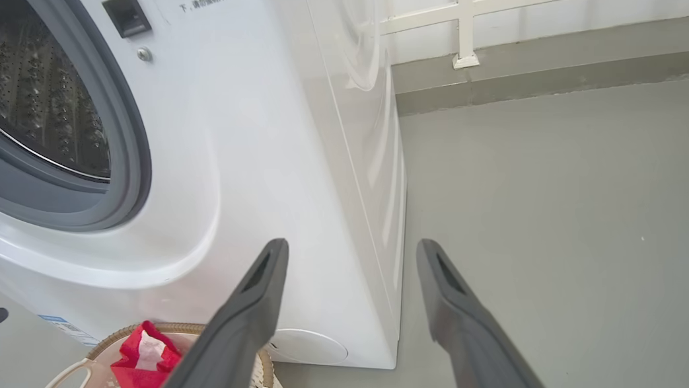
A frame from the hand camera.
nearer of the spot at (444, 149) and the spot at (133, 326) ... the spot at (133, 326)
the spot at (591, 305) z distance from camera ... 0.46 m
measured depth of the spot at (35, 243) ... 0.40 m
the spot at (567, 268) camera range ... 0.52 m
